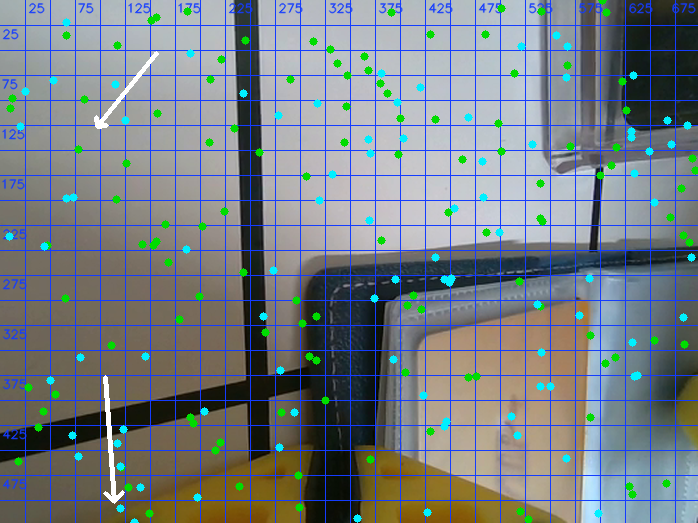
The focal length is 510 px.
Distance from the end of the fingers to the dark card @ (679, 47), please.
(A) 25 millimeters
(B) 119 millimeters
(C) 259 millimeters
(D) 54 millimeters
B
